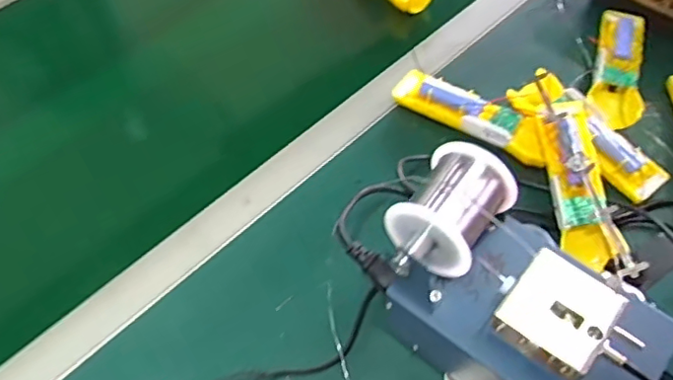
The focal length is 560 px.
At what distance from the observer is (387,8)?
69.4cm

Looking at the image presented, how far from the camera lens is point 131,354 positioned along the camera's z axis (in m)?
0.453

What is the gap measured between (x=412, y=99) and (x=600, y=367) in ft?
1.017

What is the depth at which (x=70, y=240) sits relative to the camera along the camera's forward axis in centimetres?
122.3

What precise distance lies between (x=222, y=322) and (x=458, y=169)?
0.772ft

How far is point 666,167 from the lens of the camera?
531 millimetres

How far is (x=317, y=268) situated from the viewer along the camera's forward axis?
495 millimetres

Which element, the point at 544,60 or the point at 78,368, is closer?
the point at 78,368

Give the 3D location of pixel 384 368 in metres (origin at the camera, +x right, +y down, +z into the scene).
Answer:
(0.038, 0.141, 0.438)

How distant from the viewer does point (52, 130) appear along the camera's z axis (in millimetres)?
1085

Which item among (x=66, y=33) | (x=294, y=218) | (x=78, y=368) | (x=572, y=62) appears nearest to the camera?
(x=78, y=368)

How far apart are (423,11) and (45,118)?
751 mm

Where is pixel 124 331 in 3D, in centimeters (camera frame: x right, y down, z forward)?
(-17.5, 11.7, 46.1)

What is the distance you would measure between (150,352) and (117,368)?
2.7 centimetres

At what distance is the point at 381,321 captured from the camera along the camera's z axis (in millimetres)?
459

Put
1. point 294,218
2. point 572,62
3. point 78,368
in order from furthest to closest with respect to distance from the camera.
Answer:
point 572,62 → point 294,218 → point 78,368

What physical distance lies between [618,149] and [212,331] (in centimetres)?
39.9

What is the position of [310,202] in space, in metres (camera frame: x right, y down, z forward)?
(-0.024, 0.013, 0.534)

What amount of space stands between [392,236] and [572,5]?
42.5 centimetres

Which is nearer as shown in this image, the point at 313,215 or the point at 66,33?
the point at 313,215

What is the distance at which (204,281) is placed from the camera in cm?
48.7

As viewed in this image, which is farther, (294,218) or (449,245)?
(294,218)

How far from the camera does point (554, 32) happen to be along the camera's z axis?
63.3cm
